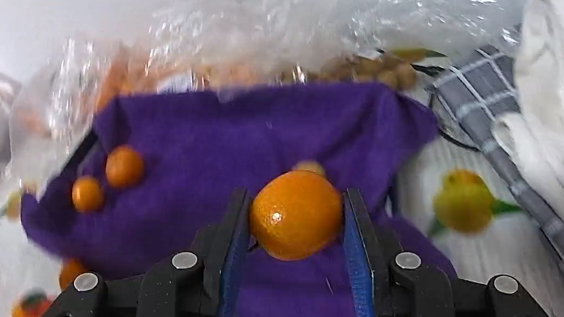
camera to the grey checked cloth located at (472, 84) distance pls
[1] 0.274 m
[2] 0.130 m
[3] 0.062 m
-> [1] 0.274 m
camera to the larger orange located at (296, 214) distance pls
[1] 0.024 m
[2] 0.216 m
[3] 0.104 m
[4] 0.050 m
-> [3] 0.104 m
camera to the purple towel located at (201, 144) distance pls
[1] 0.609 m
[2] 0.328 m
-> [2] 0.328 m
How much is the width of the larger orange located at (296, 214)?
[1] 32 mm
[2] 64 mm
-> [1] 32 mm
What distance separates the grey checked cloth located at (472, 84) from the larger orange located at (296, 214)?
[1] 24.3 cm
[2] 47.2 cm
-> [1] 24.3 cm
